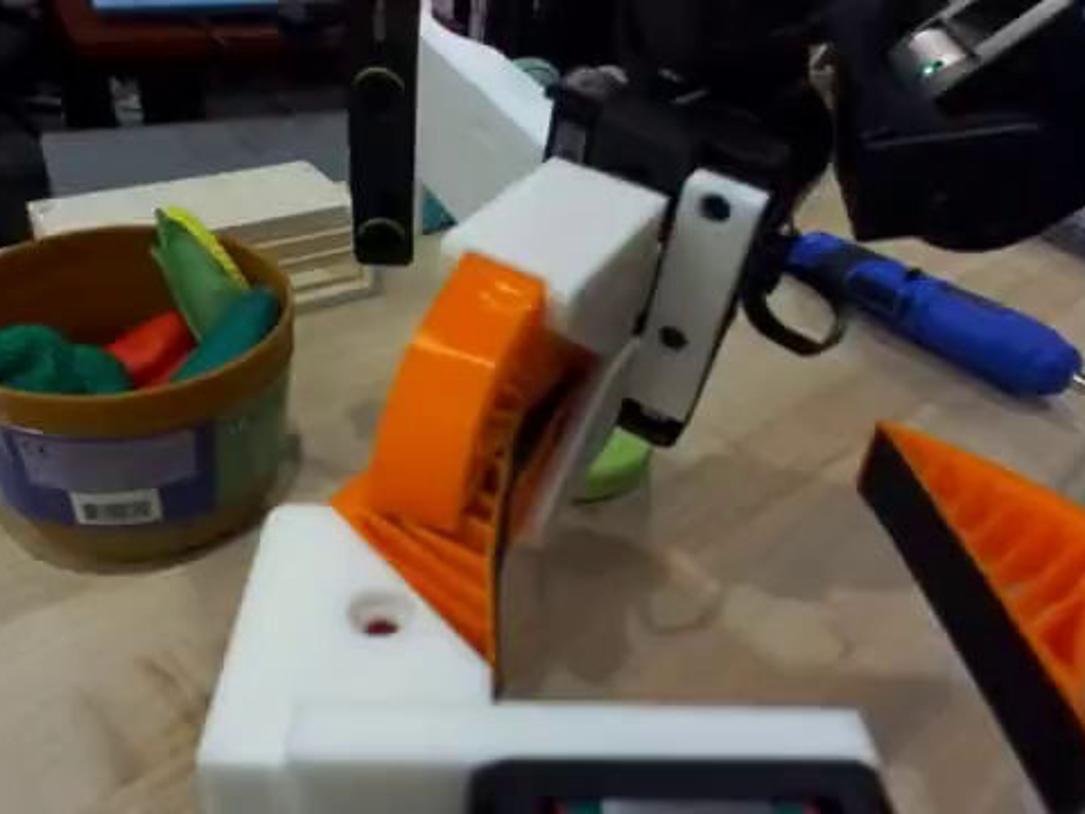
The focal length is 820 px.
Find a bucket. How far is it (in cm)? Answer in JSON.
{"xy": [111, 408], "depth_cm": 28.9}
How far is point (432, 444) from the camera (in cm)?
12.7
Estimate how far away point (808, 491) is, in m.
0.439
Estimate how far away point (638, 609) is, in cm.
36.4
